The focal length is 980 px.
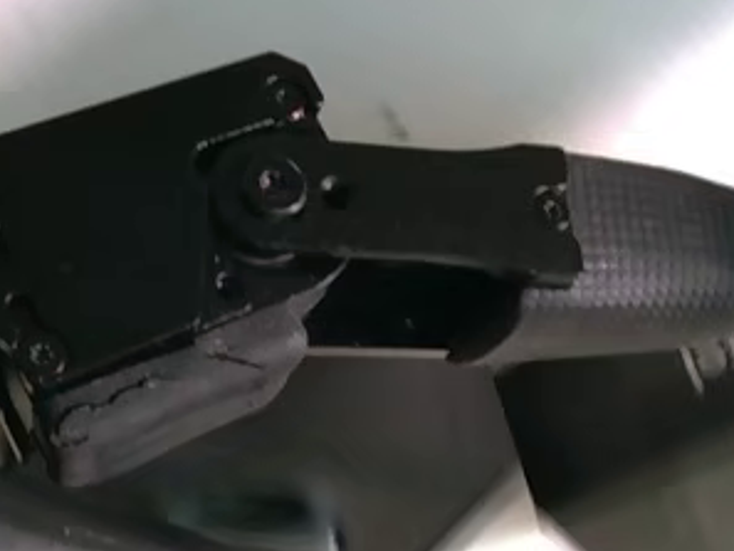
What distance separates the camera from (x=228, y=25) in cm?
13.9

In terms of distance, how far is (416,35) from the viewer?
0.143 metres

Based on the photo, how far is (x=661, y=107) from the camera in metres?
0.161

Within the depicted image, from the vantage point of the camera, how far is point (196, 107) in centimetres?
9.2

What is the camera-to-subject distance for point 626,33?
150 millimetres

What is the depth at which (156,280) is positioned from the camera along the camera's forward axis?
0.084 meters

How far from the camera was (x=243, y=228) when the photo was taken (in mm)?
87

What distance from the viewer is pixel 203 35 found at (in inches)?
5.54

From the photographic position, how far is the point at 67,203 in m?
0.084
